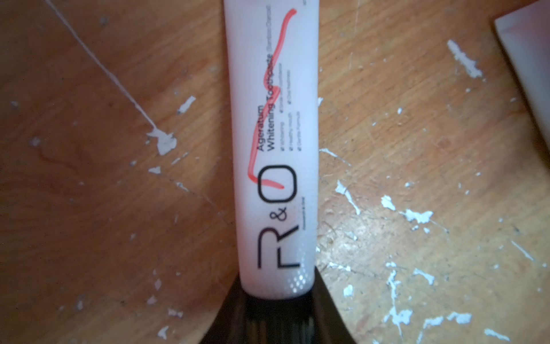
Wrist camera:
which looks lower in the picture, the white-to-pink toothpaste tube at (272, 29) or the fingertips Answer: the fingertips
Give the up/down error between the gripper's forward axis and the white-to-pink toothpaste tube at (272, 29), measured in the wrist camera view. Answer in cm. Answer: 10.0 up
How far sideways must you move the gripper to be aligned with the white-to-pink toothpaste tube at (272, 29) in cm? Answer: 0.2 left
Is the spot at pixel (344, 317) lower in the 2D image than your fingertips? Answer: yes
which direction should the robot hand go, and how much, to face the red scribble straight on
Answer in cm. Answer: 0.2 left and 7.6 up
